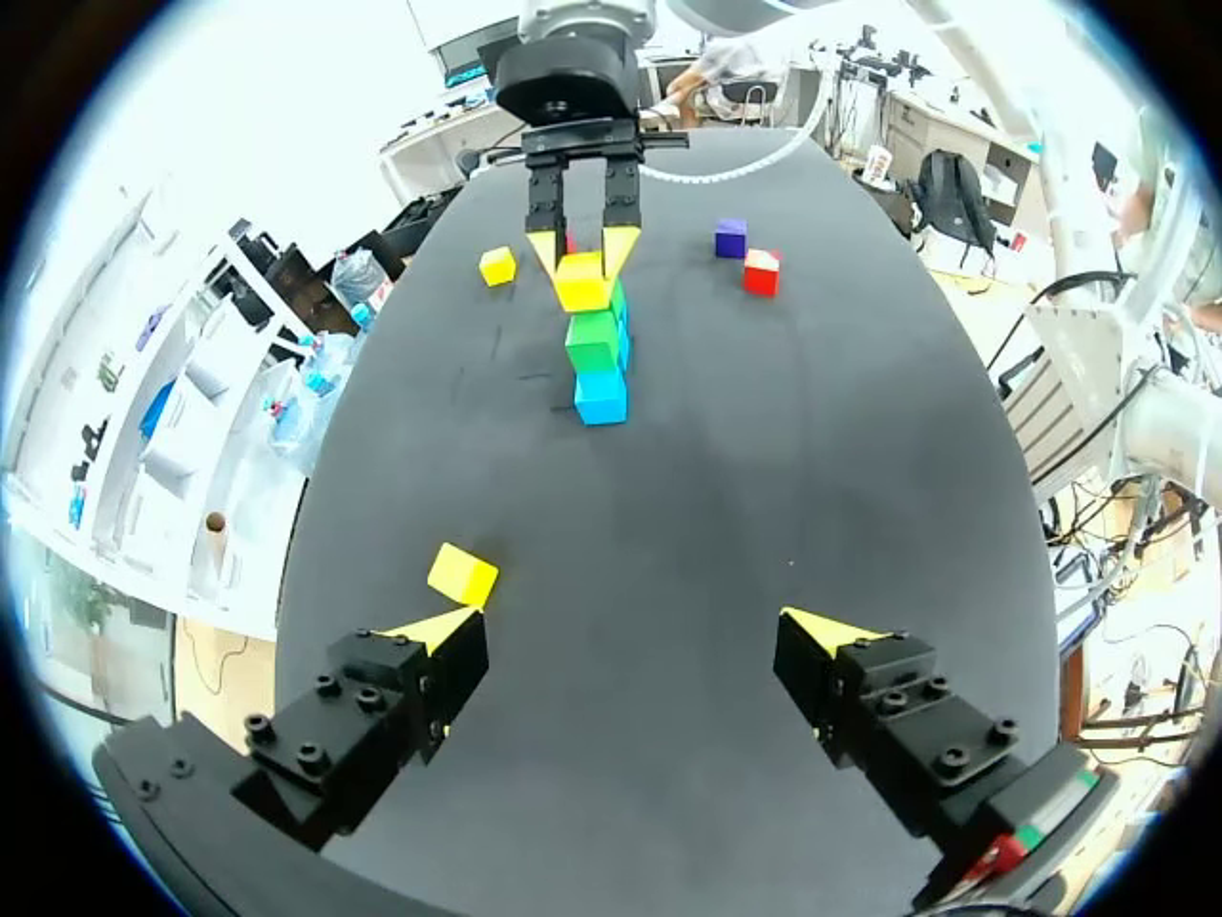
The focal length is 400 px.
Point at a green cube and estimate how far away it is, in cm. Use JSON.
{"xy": [592, 342], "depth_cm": 25.0}
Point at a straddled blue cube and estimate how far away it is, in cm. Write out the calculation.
Location: (600, 396)
Edges: (575, 400), (626, 395)
Span in pixels = √((626 − 575)² + (400 − 395)²) = 51 px
True span ≈ 3.5 cm
Distance from the camera = focal length × true span ÷ span in pixels = 400 × 3.5 ÷ 51 = 27.5 cm
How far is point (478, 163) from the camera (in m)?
1.39
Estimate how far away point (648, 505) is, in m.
0.26
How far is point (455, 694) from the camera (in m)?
0.08
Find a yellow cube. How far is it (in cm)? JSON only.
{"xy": [464, 577], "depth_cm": 22.4}
